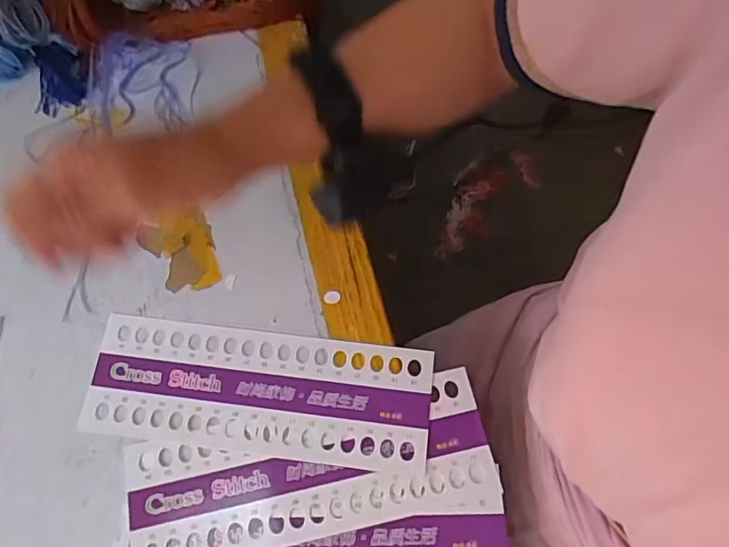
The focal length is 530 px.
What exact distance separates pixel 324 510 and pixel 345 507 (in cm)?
1.4

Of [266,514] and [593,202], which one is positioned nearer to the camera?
[266,514]

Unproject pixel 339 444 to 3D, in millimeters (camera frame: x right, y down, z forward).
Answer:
(-17, 117, 362)

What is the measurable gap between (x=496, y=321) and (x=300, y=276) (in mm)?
189

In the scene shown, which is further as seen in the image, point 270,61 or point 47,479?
point 270,61

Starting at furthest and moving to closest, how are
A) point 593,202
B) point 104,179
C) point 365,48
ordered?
point 593,202, point 365,48, point 104,179

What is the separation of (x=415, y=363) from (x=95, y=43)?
0.392 meters

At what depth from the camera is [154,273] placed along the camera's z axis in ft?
1.346

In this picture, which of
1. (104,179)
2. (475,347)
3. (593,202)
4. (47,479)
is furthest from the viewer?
(593,202)

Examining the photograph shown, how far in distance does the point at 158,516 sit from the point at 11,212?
0.688 ft

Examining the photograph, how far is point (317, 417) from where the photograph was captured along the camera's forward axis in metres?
0.369

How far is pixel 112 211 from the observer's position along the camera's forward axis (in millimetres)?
281

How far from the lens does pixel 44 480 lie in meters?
0.358

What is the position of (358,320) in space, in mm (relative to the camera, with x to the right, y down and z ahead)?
(-4, 35, 396)

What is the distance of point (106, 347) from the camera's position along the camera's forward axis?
389 mm

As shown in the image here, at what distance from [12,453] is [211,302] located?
168mm

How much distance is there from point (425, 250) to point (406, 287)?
0.106 metres

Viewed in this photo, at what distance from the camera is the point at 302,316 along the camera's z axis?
0.396m

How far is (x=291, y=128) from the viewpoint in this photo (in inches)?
12.99

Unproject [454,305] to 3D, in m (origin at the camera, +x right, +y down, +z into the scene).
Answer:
(0.197, 0.071, 1.170)

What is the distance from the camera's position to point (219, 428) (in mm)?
368

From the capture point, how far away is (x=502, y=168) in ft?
3.825

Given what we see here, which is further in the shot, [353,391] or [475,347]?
[475,347]
